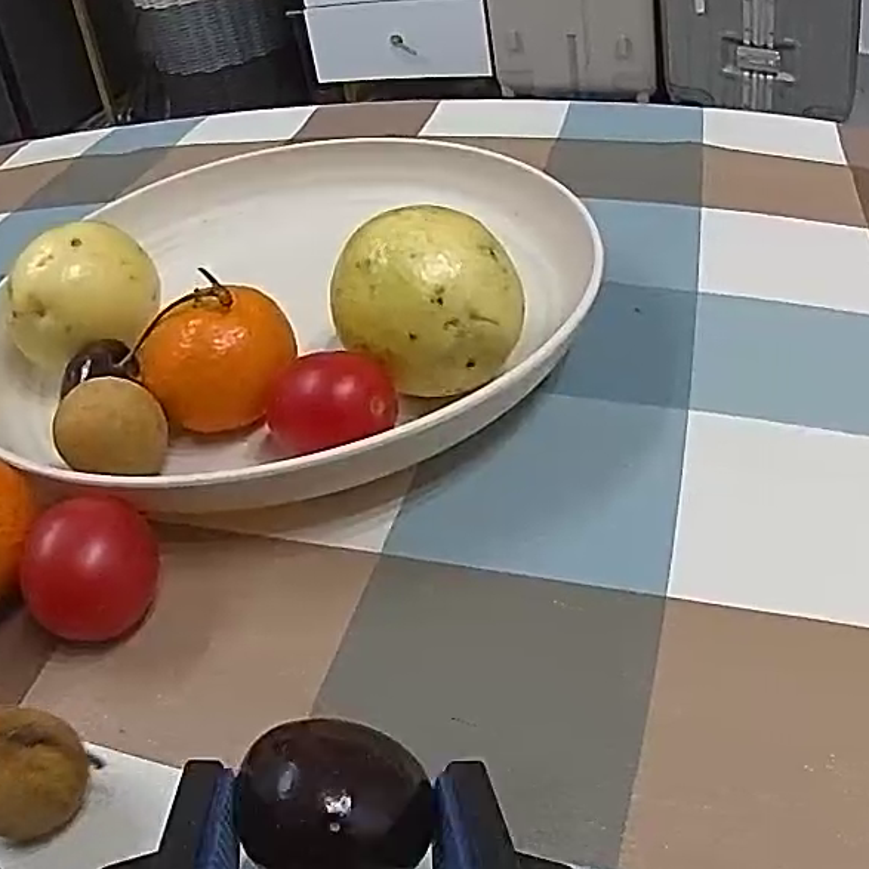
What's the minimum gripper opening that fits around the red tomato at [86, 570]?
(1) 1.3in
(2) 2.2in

(1) 1.3in

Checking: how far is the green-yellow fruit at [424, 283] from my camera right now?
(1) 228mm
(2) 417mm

(1) 228mm

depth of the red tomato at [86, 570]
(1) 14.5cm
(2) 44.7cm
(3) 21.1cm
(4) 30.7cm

(3) 21.1cm

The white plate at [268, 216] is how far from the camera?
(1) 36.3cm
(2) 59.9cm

(1) 36.3cm

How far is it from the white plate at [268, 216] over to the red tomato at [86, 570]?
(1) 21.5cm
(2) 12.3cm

(1) 21.5cm

